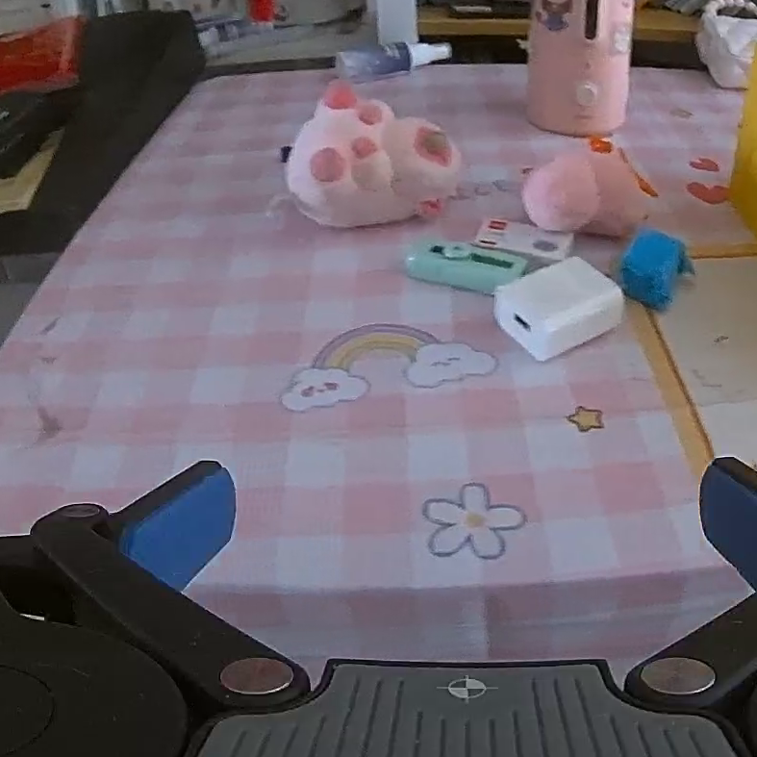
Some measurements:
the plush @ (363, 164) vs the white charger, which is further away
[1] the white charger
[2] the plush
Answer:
[2] the plush
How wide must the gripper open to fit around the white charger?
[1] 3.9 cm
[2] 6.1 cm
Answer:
[2] 6.1 cm
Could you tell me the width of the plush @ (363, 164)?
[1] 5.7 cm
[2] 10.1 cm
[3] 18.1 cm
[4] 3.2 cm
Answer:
[2] 10.1 cm
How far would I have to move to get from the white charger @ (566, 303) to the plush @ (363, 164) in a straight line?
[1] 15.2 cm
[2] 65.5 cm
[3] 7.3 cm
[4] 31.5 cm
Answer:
[1] 15.2 cm
